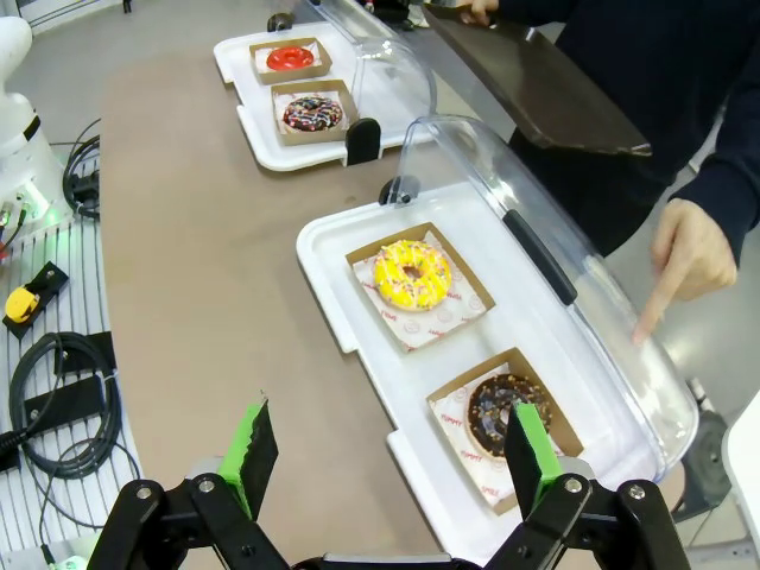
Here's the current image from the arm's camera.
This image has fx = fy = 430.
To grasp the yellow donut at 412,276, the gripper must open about 3.6 inches.
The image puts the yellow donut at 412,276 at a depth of 20.4 inches.
